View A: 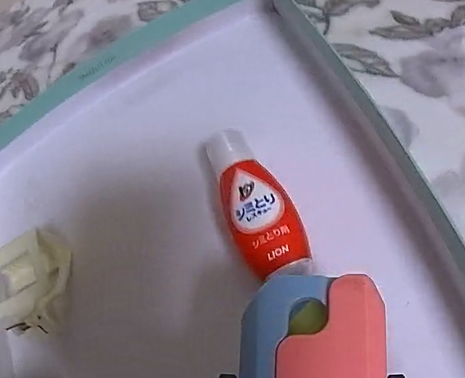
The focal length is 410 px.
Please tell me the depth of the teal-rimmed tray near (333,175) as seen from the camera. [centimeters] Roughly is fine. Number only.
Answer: 18
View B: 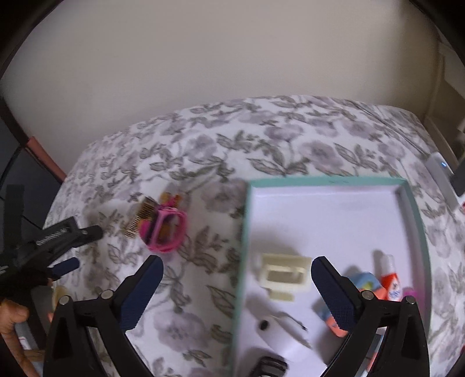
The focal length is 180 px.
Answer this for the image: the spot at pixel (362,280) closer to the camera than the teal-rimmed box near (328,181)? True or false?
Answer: true
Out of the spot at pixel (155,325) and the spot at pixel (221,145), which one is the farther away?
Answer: spot at pixel (221,145)
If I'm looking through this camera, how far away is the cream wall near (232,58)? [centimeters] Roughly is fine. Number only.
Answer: 31
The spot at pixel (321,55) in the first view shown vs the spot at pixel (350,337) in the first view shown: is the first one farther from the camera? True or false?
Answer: true
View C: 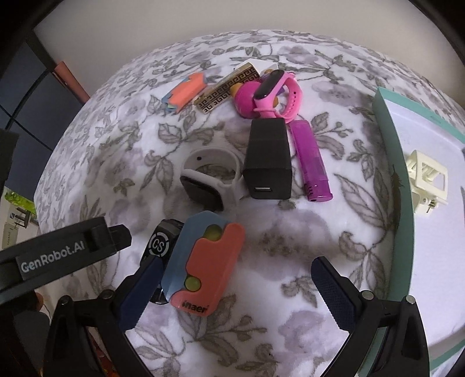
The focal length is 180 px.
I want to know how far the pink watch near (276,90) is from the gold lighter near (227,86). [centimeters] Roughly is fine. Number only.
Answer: 7
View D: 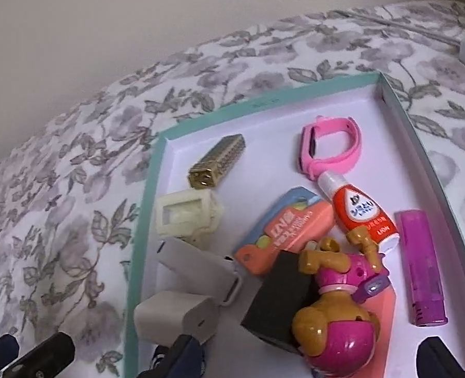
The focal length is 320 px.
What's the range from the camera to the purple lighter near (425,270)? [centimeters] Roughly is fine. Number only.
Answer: 16
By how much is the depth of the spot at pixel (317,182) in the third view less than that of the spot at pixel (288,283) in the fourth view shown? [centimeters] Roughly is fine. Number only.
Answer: 4
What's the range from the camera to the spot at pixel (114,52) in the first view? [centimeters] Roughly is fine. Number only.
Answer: 23
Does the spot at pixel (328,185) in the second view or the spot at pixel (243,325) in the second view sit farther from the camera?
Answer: spot at pixel (328,185) in the second view
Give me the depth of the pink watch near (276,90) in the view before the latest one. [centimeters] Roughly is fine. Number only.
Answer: 12
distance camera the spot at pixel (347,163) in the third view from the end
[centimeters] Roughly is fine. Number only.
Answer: 23
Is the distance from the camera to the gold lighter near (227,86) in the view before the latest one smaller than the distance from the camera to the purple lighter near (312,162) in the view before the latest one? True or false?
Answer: false
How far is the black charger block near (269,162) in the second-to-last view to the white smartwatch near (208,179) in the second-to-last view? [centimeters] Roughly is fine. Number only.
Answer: 4
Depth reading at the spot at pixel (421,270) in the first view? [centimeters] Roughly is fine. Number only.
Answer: 15
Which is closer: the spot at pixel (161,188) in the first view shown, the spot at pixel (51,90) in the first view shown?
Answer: spot at pixel (161,188) in the first view shown
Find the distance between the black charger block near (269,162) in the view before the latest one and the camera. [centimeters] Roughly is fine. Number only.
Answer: 10
